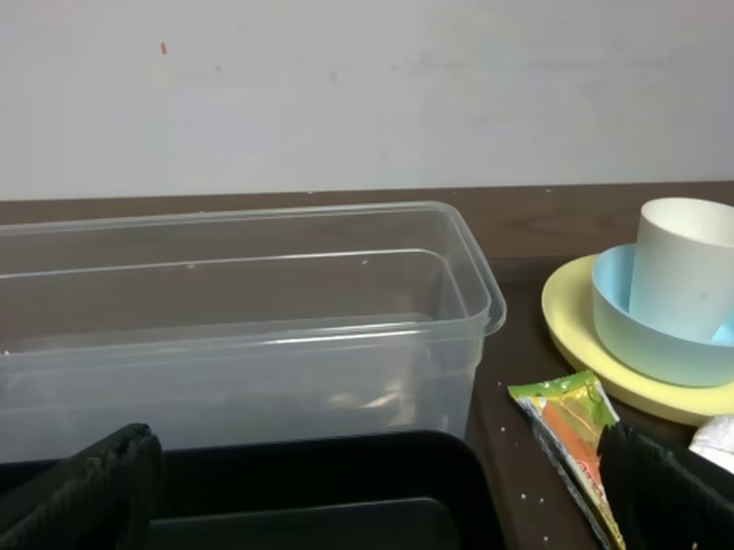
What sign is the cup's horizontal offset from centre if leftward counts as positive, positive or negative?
negative
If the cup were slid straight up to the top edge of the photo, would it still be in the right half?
yes
